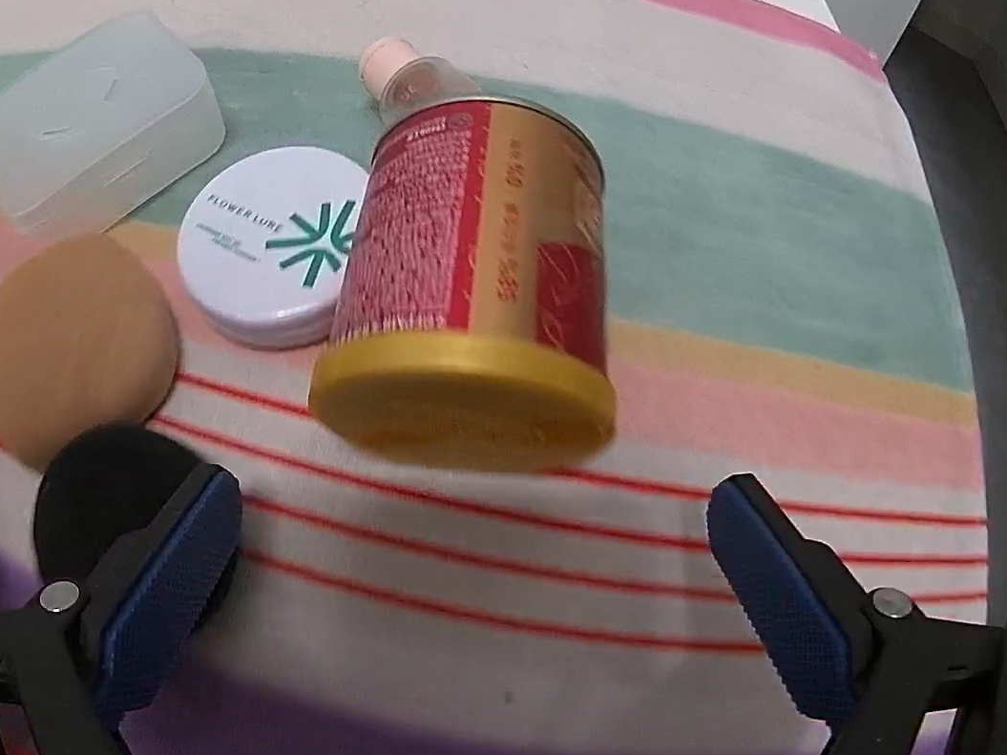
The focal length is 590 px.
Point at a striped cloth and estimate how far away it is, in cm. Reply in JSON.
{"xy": [464, 708], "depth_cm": 10.4}
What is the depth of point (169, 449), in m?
0.117
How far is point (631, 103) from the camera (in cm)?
19.2
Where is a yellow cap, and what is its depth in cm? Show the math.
Position in the image: (416, 398)
Endpoints: (310, 391), (614, 410)
Size in pixels = sqrt((614 - 310)**2 + (410 - 391)**2) = 305 px
Real size ~ 5.1 cm
Distance from the camera = focal length * real size / size in pixels = 590 * 5.1 / 305 = 9.9 cm
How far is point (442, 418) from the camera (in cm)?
9.9
